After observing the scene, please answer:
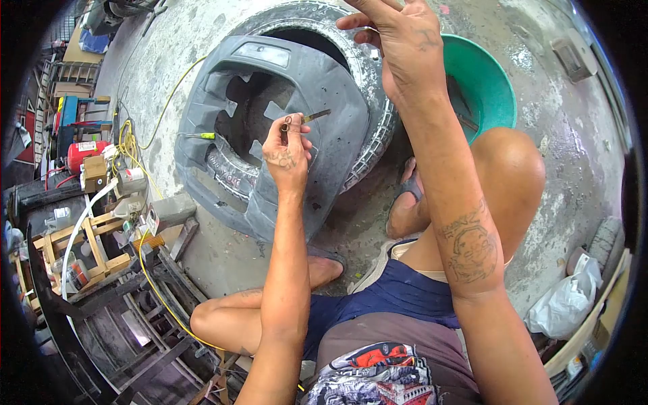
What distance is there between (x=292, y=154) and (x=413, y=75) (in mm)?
225

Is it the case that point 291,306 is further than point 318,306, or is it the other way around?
point 318,306

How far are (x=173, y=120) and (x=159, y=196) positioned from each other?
479 millimetres

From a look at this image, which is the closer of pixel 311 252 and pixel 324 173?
pixel 324 173

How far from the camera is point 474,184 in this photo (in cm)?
15.0

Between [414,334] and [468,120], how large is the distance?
52.6 cm

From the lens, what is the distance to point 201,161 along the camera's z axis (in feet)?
1.722

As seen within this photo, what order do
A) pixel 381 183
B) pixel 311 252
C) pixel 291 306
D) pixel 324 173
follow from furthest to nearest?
pixel 311 252
pixel 381 183
pixel 324 173
pixel 291 306

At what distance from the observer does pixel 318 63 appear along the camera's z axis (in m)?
0.333

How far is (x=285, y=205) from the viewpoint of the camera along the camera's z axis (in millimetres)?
323

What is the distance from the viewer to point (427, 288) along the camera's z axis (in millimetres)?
301

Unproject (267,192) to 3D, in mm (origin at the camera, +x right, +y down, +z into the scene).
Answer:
(-118, -20, 443)

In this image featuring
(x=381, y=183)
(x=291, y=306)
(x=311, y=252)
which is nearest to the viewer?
(x=291, y=306)

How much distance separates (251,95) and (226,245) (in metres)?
0.658

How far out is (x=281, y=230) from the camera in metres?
0.321

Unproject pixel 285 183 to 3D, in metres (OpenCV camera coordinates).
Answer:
(-0.056, -0.028, 0.322)

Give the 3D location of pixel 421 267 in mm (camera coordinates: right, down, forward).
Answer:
(171, 114, 314)

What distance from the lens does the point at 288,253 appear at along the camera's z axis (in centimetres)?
31.8

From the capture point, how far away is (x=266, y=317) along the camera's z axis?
0.296 metres

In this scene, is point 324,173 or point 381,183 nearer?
point 324,173

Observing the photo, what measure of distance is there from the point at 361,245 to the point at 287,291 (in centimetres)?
42.5

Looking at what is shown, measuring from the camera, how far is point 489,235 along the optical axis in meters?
0.158

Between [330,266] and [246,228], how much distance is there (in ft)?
1.001
